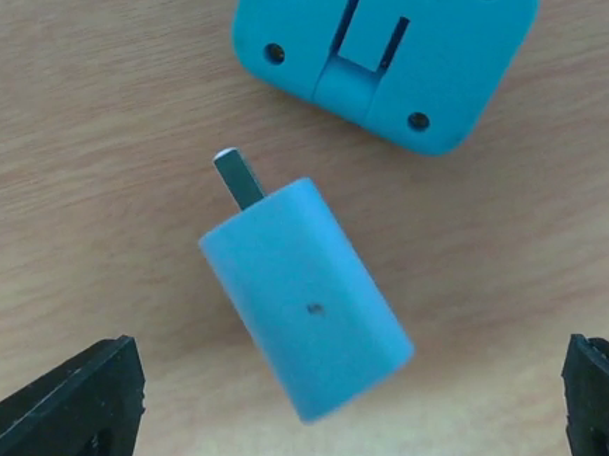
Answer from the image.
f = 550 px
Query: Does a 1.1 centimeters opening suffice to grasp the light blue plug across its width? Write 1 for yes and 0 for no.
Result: 0
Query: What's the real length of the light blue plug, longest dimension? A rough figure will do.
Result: 6 centimeters, roughly.
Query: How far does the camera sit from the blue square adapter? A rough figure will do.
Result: Estimated at 12 centimeters.
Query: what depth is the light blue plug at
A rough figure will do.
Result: I'd estimate 10 centimeters.
